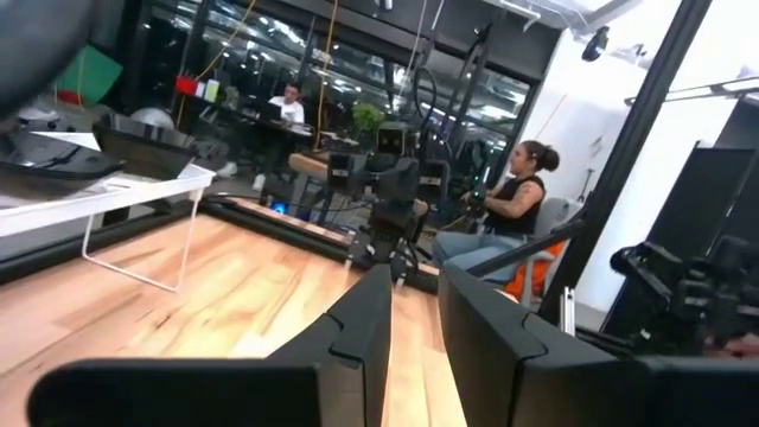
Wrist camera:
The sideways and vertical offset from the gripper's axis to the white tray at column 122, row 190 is 23 centimeters left and 3 centimeters down.
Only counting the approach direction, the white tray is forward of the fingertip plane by 21 centimeters.
